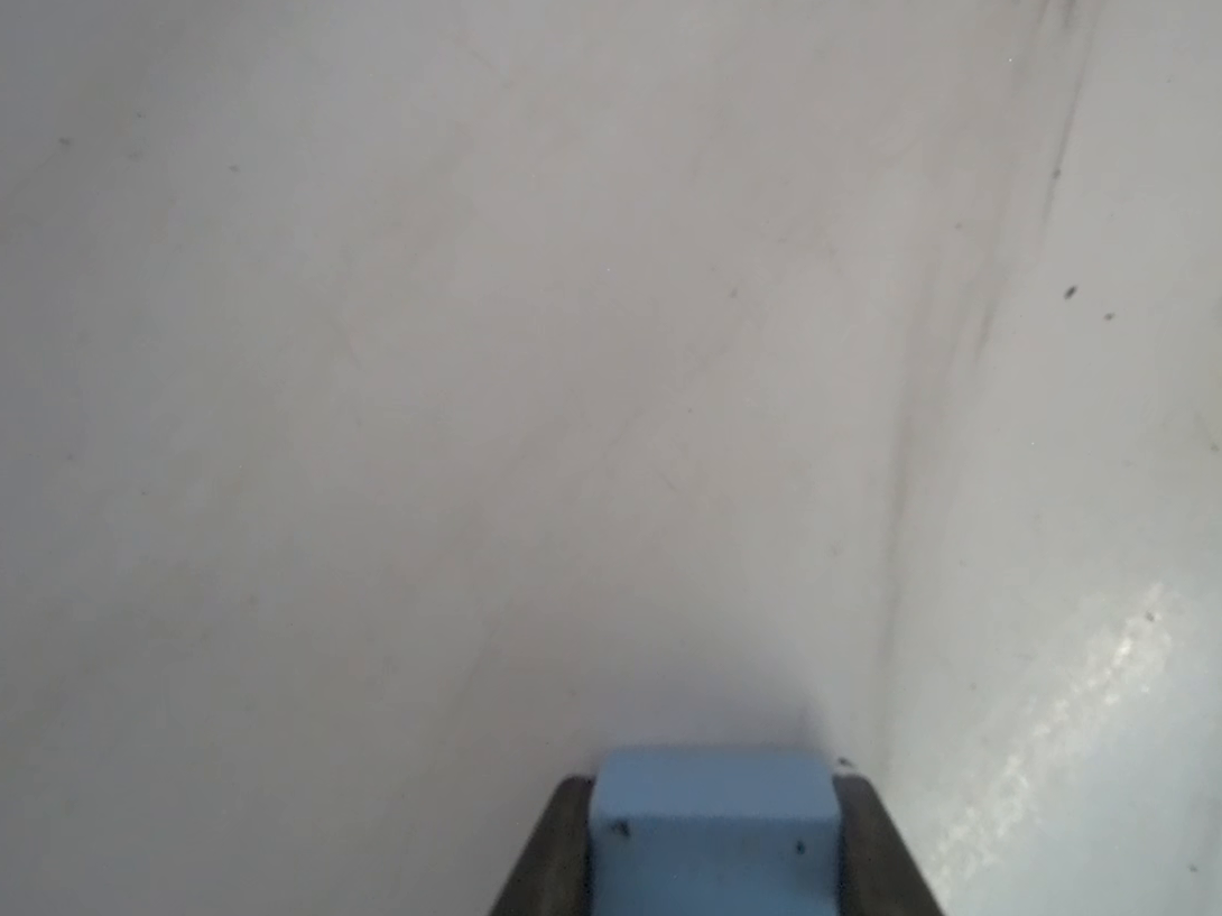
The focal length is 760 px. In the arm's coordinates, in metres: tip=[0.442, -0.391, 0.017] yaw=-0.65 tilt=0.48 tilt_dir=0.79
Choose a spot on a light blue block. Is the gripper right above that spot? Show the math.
Light blue block: at (712, 897)
Where the gripper would land: (715, 825)
Offset right in the image ≈ -0.001 m
Offset up in the image ≈ -0.001 m
Image right, in the arm's axes = (cos(yaw), sin(yaw)) = (cos(-0.65), sin(-0.65)) = (0.796, -0.605)
Image up, in the arm's axes = (-sin(yaw), cos(yaw)) = (0.605, 0.796)
Move = offset right × image right + offset up × image up = -0.001 × (0.796, -0.605) + (-0.001) × (0.605, 0.796) = (-0.001, 0.000) m
Goal = tip + move = (0.442, -0.391) + (-0.001, 0.000) = (0.441, -0.391) m
Distance to move = √((-0.001)² + 0.000²) = 0.001 m
Lined up (within 0.02 m)? 0.001 < 0.02, so yes
